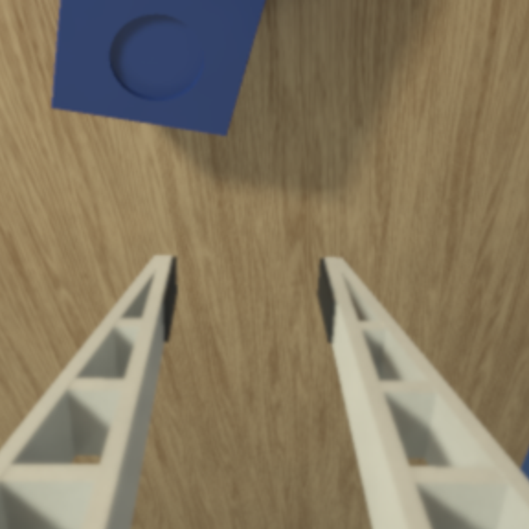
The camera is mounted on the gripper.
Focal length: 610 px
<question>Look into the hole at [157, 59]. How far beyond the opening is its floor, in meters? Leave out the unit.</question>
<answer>0.004</answer>
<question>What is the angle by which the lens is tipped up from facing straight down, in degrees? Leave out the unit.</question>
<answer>46</answer>
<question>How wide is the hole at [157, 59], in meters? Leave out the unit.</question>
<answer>0.037</answer>
